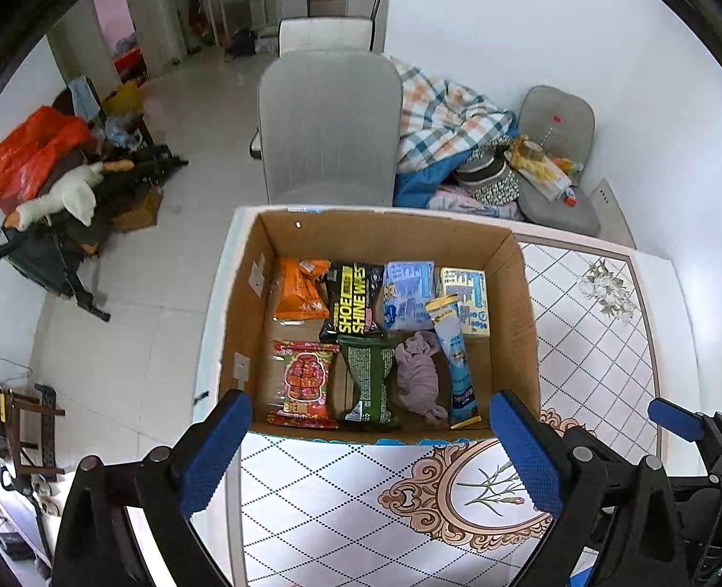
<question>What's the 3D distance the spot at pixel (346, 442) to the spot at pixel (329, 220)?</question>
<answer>251 mm</answer>
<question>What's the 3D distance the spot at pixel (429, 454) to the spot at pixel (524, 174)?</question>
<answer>1045 mm</answer>
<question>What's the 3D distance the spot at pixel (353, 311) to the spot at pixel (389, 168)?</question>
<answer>570 mm</answer>
